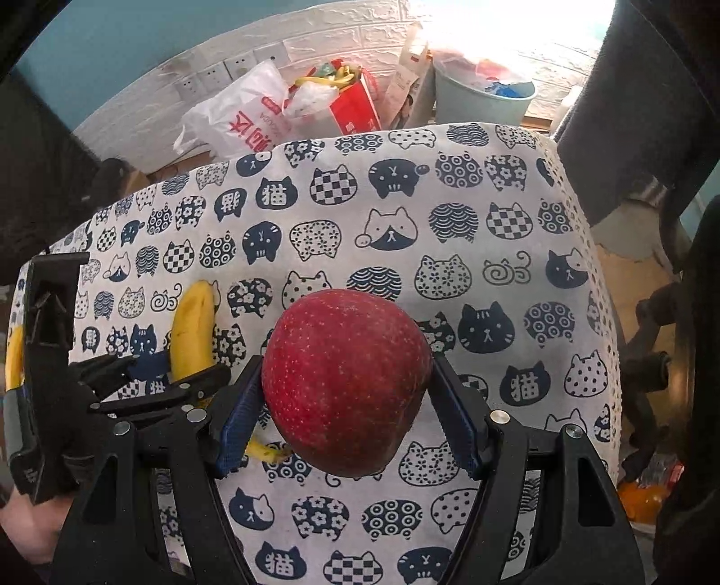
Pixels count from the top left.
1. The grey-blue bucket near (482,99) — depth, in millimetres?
Close to 397 millimetres.
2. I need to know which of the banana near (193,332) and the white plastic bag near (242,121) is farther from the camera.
Looks like the white plastic bag.
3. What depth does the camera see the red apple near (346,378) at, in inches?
It's about 3.2 inches away.
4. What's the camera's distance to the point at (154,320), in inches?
Looks like 8.9 inches.
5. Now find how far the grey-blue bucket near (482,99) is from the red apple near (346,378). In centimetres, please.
~57.2 centimetres
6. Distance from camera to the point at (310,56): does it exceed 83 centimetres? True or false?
False.
